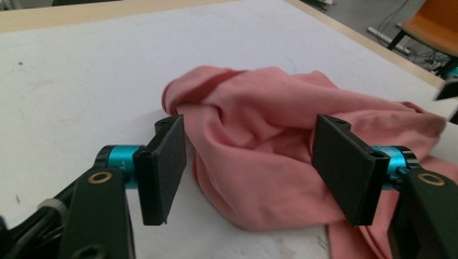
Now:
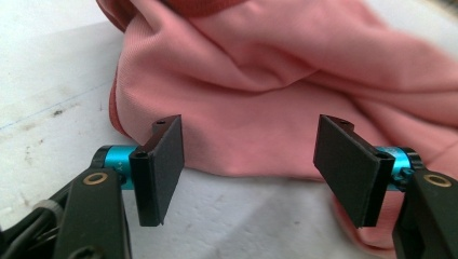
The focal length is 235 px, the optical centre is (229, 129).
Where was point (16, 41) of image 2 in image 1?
[134, 104]
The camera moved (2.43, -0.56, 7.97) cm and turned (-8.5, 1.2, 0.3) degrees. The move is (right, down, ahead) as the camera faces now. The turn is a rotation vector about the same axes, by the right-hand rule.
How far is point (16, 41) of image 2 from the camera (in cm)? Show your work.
Same point in image 1: (134, 104)
Lens distortion: small
Corrected for the turn = (134, 104) rotated by (8.5, -1.2, -0.3) degrees = (125, 68)
Shift in x = 125 − 16 = 109 px
Pixels from centre = 125 − 229 = -104 px
Depth = (focal length × move right − pixels from centre × move ahead) / shift = (235 × 2.43 − (-104) × 7.97) / 109 = (571.05 − (-828.88)) / 109 = 1399.93 / 109 = 12.8 cm
